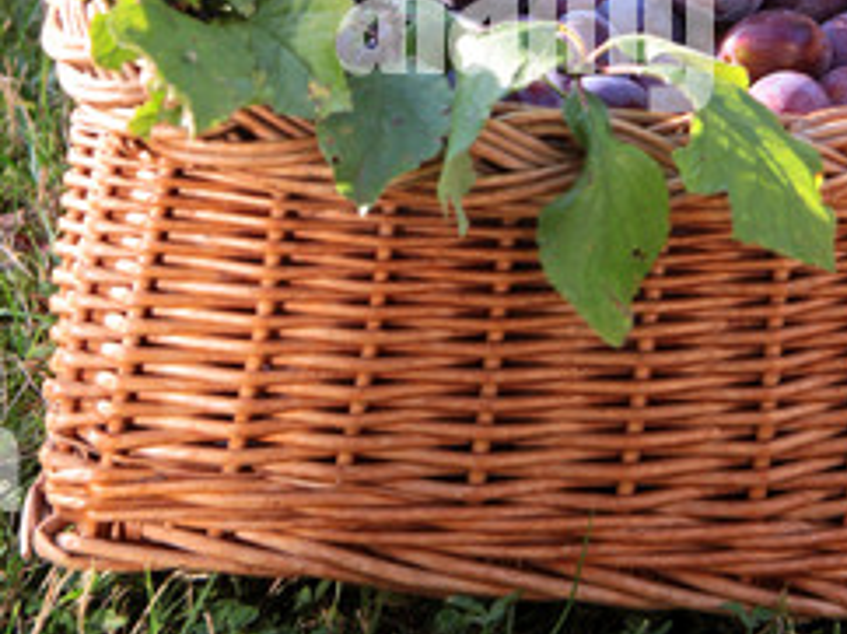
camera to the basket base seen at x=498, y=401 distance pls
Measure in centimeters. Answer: 100.6 cm, roughly.
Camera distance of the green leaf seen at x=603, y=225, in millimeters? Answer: Roughly 952 mm from the viewpoint.
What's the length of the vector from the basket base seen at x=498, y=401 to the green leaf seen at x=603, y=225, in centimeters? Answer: Around 9.3 cm, point to point.
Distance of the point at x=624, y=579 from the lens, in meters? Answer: It's roughly 1.027 m from the lens.
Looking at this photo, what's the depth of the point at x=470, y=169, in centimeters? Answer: Roughly 94.6 cm.
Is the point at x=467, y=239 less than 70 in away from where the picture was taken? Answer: yes
